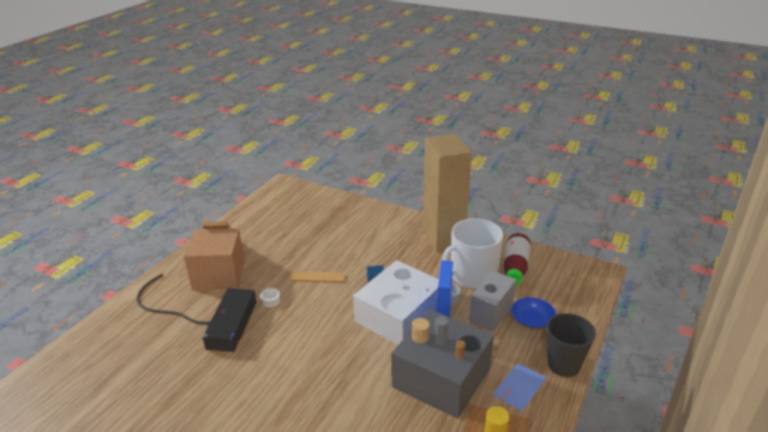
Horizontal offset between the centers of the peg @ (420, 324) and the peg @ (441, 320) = 34 mm
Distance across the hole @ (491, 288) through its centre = 25 mm
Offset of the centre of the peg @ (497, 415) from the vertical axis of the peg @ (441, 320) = 154 mm
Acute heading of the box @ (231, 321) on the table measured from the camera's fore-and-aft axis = 8 degrees
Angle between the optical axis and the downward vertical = 57 degrees
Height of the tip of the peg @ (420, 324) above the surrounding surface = 29 mm
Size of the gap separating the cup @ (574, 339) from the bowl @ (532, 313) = 47 mm
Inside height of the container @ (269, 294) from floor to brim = 13 mm
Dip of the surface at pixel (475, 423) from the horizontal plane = 0 degrees
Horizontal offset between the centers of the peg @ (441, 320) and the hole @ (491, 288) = 181 mm
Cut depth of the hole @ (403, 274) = 22 mm
